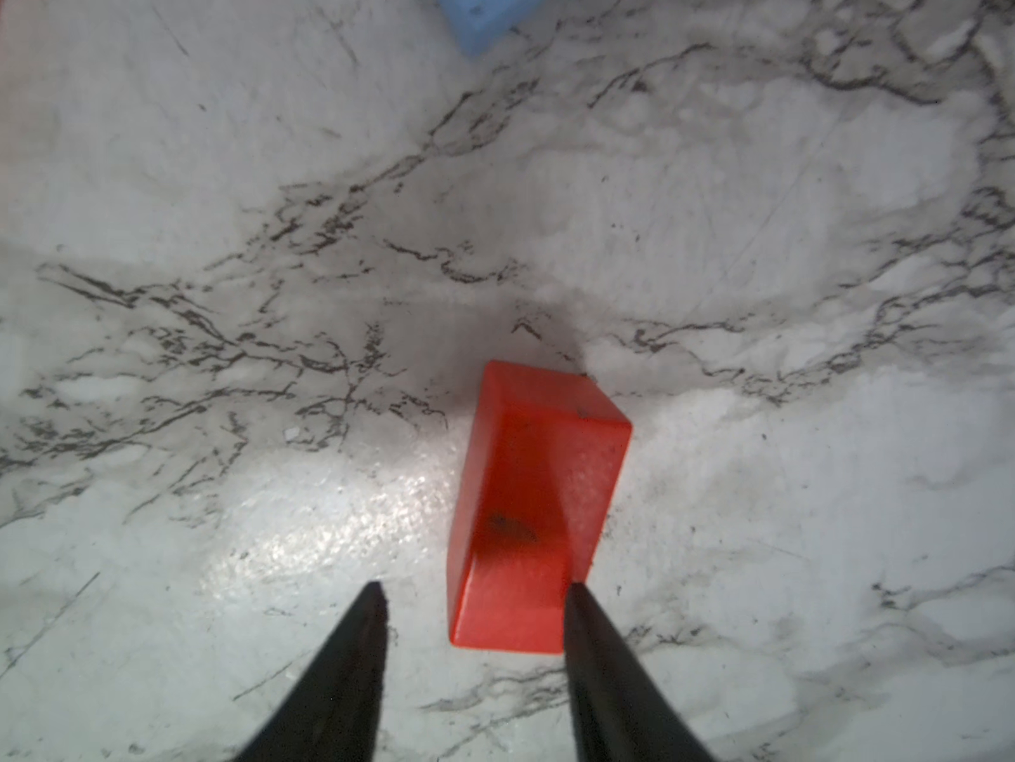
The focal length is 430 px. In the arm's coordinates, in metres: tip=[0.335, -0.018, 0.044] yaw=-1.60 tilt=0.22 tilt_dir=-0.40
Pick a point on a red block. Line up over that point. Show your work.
Red block: at (536, 501)
Where the gripper would land: (472, 599)
Offset right in the image ~ 0.013 m
Offset up in the image ~ 0.023 m
Image right, in the arm's axes = (cos(yaw), sin(yaw)) = (cos(-1.60), sin(-1.60)) = (-0.029, -1.000)
Image up, in the arm's axes = (-sin(yaw), cos(yaw)) = (1.000, -0.029)
Move = offset right * image right + offset up * image up = 0.013 * (-0.029, -1.000) + 0.023 * (1.000, -0.029) = (0.023, -0.014) m
Goal = tip + move = (0.335, -0.018) + (0.023, -0.014) = (0.358, -0.032) m
Length of the move = sqrt(0.023**2 + (-0.014)**2) = 0.027 m
Lined up already (within 0.02 m)? 0.027 >= 0.02, so no
